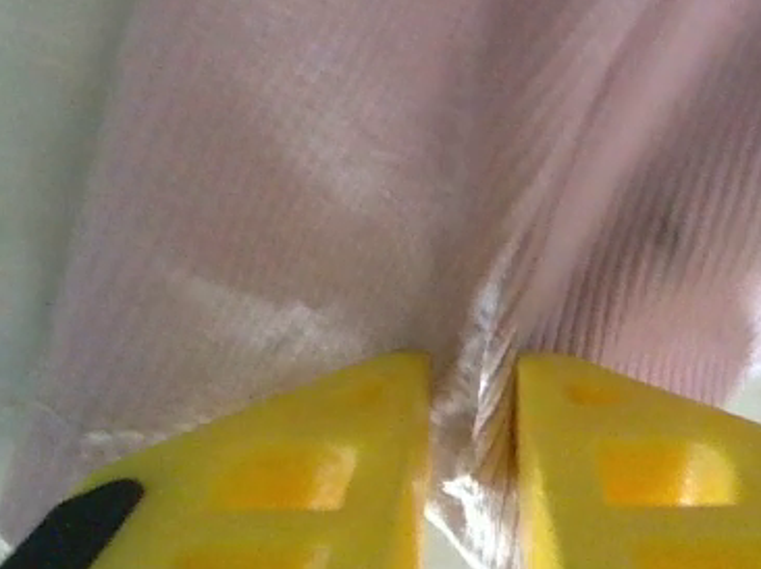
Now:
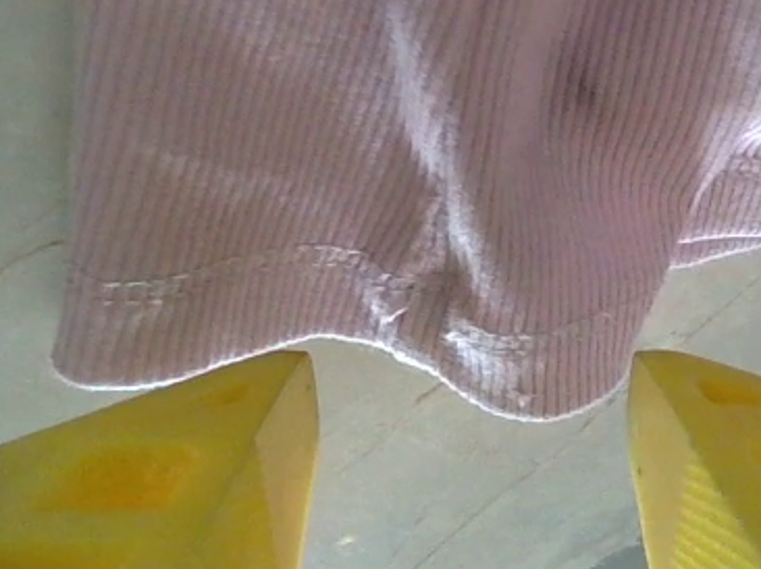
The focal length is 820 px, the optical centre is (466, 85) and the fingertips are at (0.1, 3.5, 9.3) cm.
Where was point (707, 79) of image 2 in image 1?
out of view
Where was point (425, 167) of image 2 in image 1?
[475, 299]
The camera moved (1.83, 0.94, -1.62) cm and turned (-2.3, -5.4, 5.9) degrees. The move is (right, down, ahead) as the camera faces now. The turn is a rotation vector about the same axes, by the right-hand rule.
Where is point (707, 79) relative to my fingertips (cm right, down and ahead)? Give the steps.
Same point in image 1: out of view, so can't triangulate
Depth ≈ 11.2 cm
Right of the camera = (x − centre x) × depth / focal length = (707 − 466) × 11.2 / 820 = 3.3 cm
Down from the camera = (y − centre y) × depth / focal length = (79 − 85) × 11.2 / 820 = -0.1 cm
Offset = (right, down, depth) − fingertips = (3.3, -0.1, 11.2) − (0.1, 3.5, 9.3) = (3.2, -3.6, 1.9) cm
Would the fingertips close on that exact spot? no
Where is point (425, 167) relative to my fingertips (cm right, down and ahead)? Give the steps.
Same point in image 1: (475, 299)
Lens distortion: small
Without the rotation = (475, 299) rotated by (2.3, 5.4, -5.9) degrees = (572, 260)
Parallax in x = 572 − 425 = 147 px
Pixels from centre = 572 − 466 = 106 px
Depth = (focal length × move right − pixels from centre × move ahead) / parallax = (820 × 1.83 − 106 × (-1.62)) / 147 = (1500.6 − (-171.72)) / 147 = 1672.32 / 147 = 11.4 cm
Right of the camera = (x − centre x) × depth / focal length = (425 − 466) × 11.4 / 820 = -0.6 cm
Down from the camera = (y − centre y) × depth / focal length = (167 − 85) × 11.4 / 820 = 1.1 cm
Offset = (right, down, depth) − fingertips = (-0.6, 1.1, 11.4) − (0.1, 3.5, 9.3) = (-0.7, -2.4, 2.1) cm
Would the fingertips close on that exact spot? no
